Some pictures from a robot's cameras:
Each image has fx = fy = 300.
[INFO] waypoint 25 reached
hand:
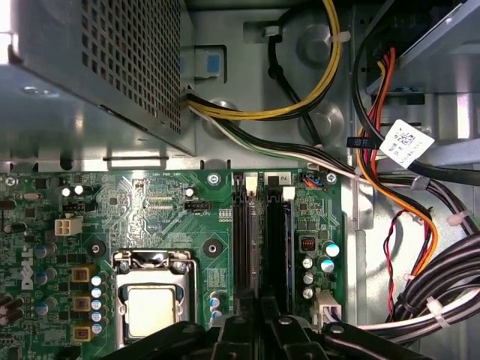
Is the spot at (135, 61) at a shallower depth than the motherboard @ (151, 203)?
Yes
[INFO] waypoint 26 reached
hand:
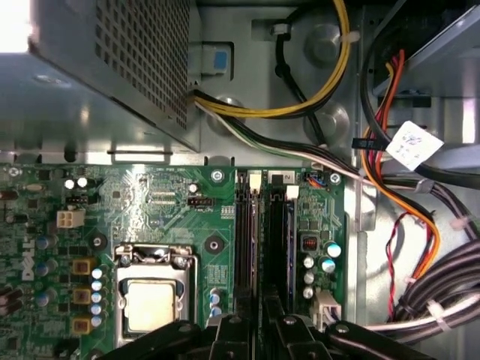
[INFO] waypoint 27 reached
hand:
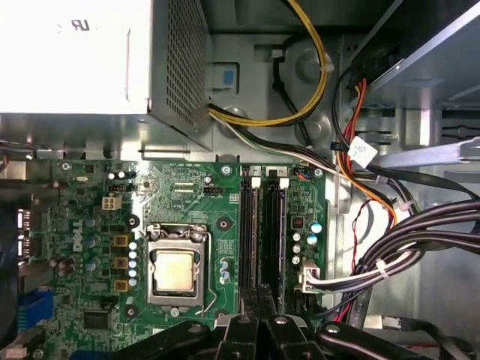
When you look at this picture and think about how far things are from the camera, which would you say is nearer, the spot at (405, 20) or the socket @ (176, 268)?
The spot at (405, 20)
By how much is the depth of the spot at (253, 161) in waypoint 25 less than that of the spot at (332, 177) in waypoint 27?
5 centimetres
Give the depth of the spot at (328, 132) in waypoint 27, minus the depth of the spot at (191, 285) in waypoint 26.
6 centimetres
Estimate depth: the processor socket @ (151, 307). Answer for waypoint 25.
18 centimetres
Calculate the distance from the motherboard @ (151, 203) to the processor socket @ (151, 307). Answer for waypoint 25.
6 centimetres
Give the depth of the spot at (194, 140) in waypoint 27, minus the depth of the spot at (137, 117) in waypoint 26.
8 centimetres
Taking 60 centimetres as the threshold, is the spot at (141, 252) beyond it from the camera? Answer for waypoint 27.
No
